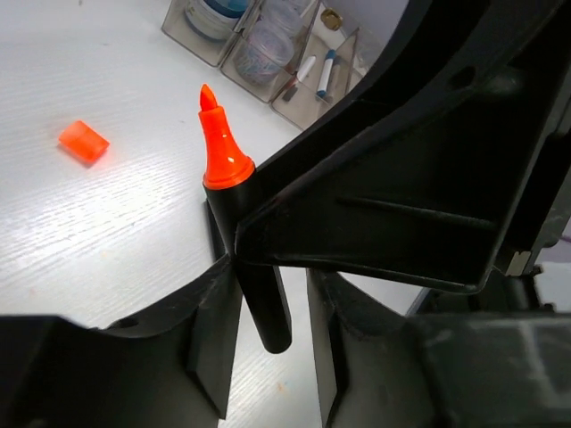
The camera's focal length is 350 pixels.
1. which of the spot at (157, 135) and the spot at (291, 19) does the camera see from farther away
spot at (291, 19)
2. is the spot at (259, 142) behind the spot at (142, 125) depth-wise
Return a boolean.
true
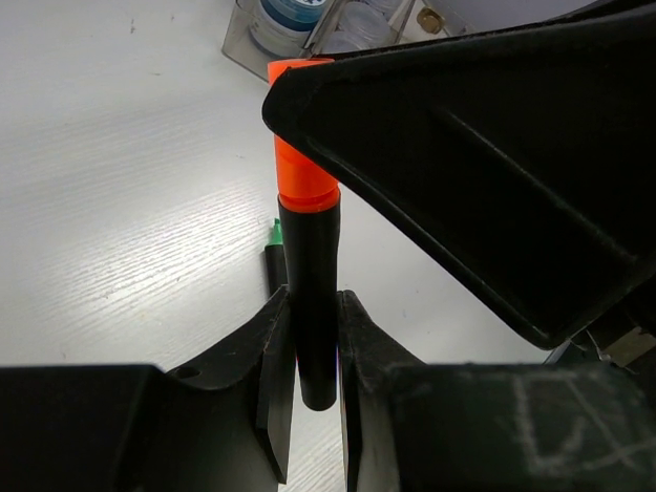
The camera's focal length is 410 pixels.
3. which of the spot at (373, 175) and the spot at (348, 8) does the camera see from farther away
spot at (348, 8)
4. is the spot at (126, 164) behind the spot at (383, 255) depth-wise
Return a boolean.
false
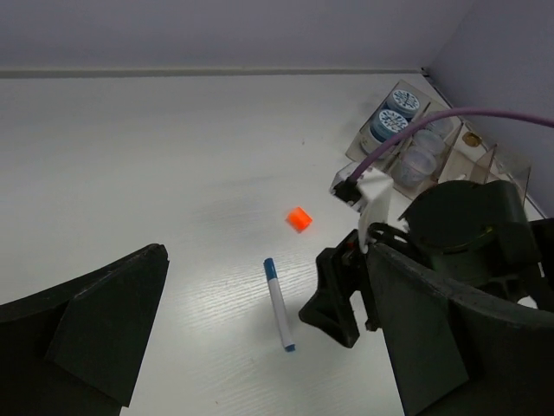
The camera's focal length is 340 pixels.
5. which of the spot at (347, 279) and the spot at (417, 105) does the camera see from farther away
spot at (417, 105)
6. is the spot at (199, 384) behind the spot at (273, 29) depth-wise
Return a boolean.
false
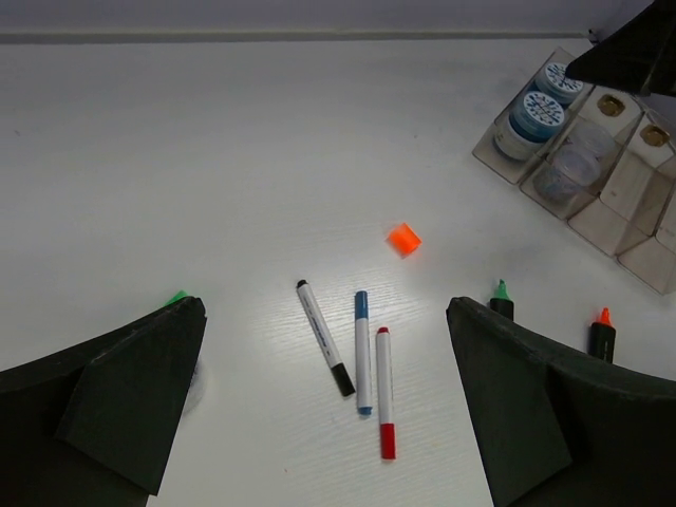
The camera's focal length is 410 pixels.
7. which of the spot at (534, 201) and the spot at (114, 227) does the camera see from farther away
spot at (534, 201)
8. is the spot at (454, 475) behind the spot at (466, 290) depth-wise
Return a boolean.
false
